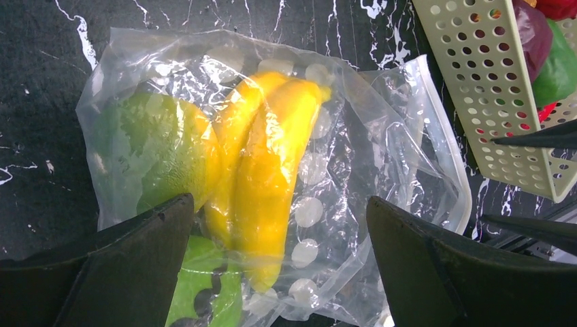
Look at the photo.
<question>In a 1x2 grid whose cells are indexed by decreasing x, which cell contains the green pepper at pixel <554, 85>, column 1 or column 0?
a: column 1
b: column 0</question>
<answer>b: column 0</answer>
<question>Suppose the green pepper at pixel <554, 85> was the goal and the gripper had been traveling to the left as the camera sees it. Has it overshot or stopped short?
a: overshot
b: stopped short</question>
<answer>a: overshot</answer>
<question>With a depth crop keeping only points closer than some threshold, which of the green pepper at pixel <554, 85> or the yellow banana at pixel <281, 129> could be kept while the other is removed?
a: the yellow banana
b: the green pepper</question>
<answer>a: the yellow banana</answer>
